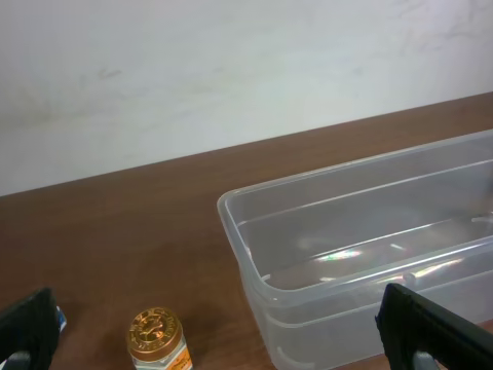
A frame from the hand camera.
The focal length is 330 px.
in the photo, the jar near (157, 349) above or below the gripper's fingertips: below
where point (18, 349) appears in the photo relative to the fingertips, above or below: below
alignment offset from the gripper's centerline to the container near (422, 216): right: 8.5 inches / down: 4.5 inches
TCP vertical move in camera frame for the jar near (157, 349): down
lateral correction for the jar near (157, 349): left
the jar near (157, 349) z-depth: 8.9 inches
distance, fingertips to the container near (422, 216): 13.4 inches
